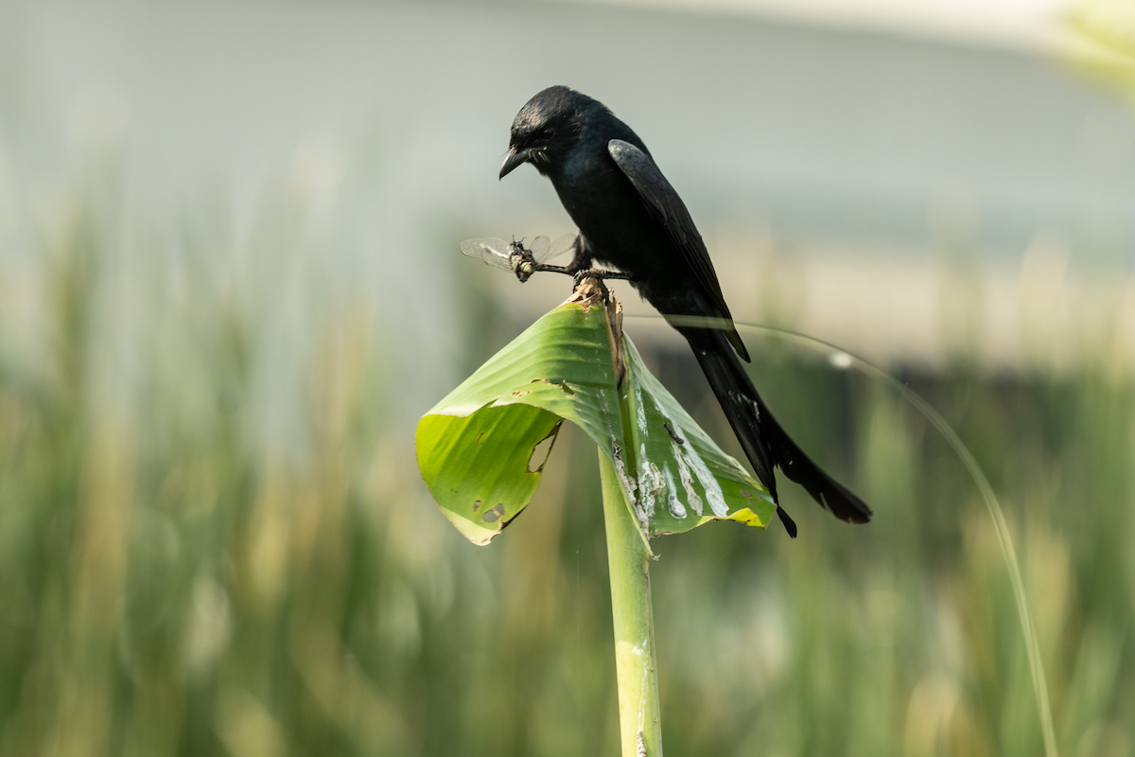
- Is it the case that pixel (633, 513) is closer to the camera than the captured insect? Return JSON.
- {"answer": true}
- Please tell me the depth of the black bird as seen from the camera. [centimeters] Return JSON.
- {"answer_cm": 63.1}
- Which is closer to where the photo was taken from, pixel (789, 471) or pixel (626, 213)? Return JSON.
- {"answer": "pixel (789, 471)"}
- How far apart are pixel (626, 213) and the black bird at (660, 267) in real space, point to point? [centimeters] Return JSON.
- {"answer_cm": 4.0}
